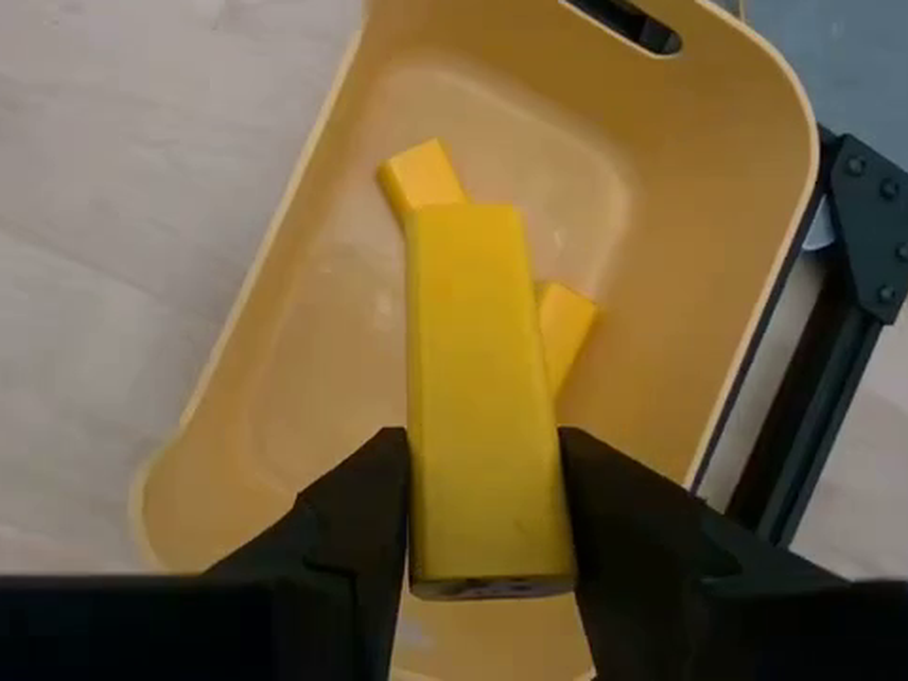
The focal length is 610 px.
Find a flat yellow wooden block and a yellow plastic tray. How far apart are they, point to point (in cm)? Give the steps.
Flat yellow wooden block: pixel (473, 386), depth ≈ 9.7 cm
Yellow plastic tray: pixel (725, 210), depth ≈ 20.0 cm
Offset across the image ≈ 10.4 cm
Depth offset = 20.0 - 9.7 = 10.3 cm
Straight-line distance = √(offset across the image² + depth offset²) = √(10.4² + 10.3²) = 14.6 cm
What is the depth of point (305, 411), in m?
0.229
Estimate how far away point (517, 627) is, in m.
0.189
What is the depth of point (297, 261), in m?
0.225
